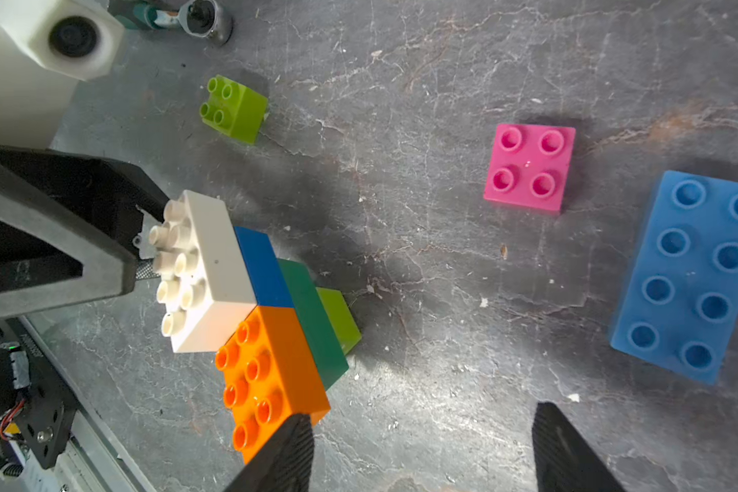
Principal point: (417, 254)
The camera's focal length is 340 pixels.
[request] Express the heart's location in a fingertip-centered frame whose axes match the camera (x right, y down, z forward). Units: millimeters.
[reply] (-63, -26, 47)
